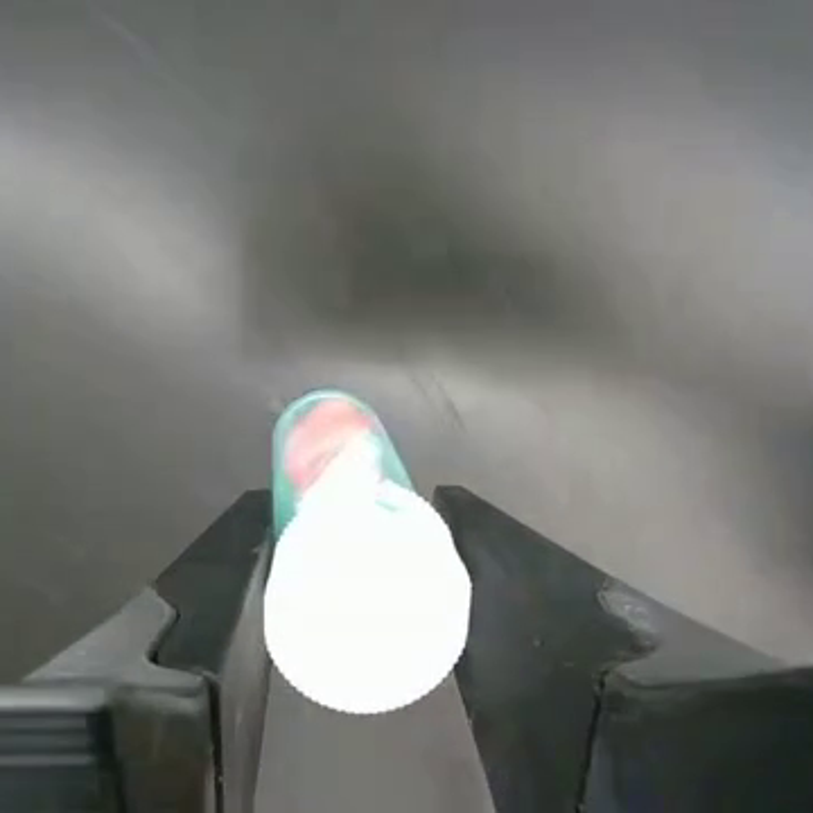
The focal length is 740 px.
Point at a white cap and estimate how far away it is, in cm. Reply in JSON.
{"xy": [364, 597], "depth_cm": 8.4}
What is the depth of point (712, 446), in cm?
21.1
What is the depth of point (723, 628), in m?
0.224
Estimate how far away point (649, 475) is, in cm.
21.7
